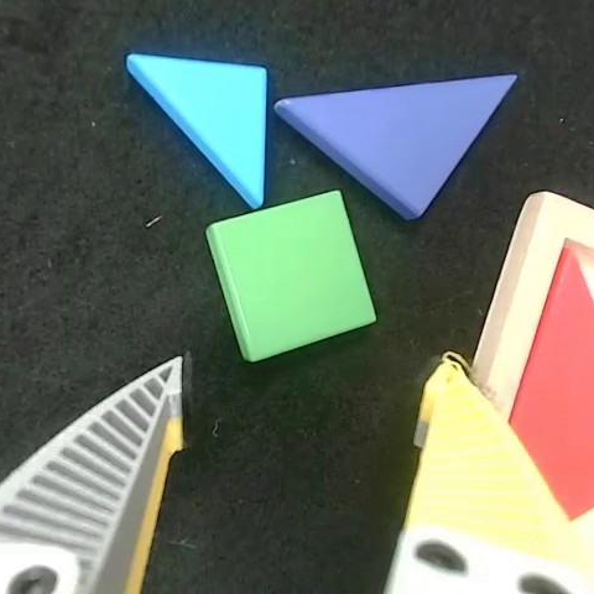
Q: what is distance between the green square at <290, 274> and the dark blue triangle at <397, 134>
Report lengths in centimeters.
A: I'd say 4.6 centimeters.
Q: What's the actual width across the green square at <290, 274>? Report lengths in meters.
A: It measures about 0.036 meters.
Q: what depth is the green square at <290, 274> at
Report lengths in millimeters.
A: Close to 139 millimeters.
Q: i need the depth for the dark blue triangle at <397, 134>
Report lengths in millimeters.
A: About 144 millimeters.
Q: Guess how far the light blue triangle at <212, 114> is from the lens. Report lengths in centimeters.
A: Maybe 13.6 centimeters.
